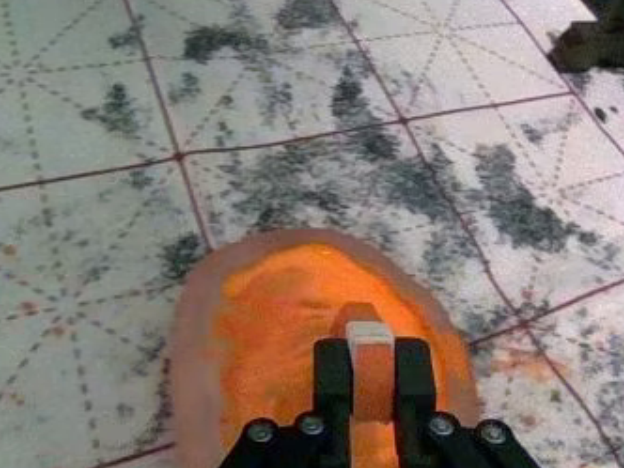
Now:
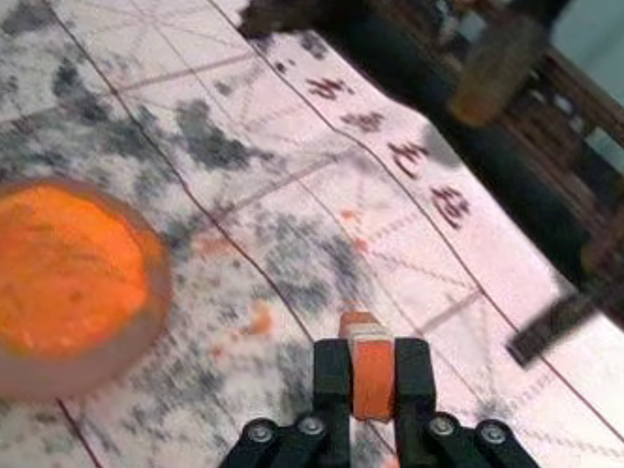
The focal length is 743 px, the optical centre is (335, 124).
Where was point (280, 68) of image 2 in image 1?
[601, 116]
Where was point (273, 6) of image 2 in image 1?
[603, 35]
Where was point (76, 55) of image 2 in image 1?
[359, 66]
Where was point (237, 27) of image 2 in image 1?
[547, 54]
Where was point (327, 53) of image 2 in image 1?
out of view
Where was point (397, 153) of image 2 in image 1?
out of view
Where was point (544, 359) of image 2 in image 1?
out of view
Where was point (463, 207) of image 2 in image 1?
out of view
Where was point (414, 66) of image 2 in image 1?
out of view
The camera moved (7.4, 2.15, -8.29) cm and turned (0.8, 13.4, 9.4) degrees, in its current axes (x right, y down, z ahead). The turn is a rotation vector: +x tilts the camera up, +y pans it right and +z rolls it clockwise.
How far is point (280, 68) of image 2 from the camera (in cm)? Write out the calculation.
Match in image 1: (601, 116)
Lens distortion: small
Without the rotation = (601, 116) rotated by (-0.8, -13.4, -9.4) degrees = (414, 99)
Parallax in x = 414 − 280 = 134 px
Pixels from centre = 414 − 335 = 79 px
Depth = (focal length × move right − pixels from centre × move ahead) ÷ parallax = (743 × 7.4 − 79 × (-8.29)) ÷ 134 = (5498.2 − (-654.91)) ÷ 134 = 6153.11 ÷ 134 = 45.9 cm
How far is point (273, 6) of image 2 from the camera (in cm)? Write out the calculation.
Match in image 1: (603, 35)
Lens distortion: small
Without the rotation = (603, 35) rotated by (-0.8, -13.4, -9.4) degrees = (403, 23)
Parallax in x = 403 − 273 = 130 px
Pixels from centre = 403 − 335 = 68 px
Depth = (focal length × move right − pixels from centre × move ahead) ÷ parallax = (743 × 7.4 − 68 × (-8.29)) ÷ 130 = (5498.2 − (-563.72)) ÷ 130 = 6061.92 ÷ 130 = 46.6 cm
